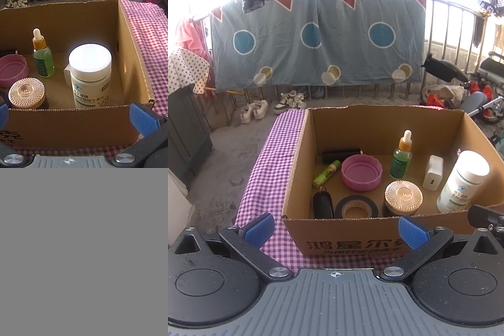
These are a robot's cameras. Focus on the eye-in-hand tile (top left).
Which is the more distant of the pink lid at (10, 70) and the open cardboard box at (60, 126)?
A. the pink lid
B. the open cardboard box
A

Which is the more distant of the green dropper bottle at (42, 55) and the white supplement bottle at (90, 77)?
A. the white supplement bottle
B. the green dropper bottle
B

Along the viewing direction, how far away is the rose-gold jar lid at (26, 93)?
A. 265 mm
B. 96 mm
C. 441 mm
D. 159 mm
A

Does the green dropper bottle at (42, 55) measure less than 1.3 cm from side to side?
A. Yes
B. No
B

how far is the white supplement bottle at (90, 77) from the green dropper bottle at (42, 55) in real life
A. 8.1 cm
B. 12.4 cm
B

